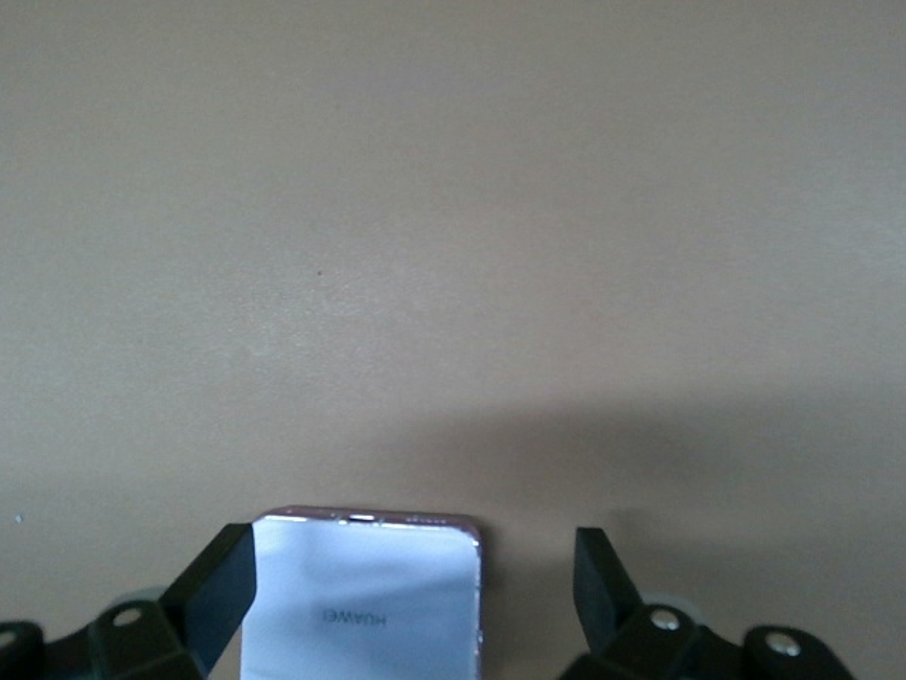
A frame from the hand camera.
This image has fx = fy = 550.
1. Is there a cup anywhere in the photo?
No, there isn't.
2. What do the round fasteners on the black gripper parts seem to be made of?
Shiny metal
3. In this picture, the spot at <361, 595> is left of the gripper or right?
left
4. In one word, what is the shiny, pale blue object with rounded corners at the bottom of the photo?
Phone
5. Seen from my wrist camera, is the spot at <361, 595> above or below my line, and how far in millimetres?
19 mm down
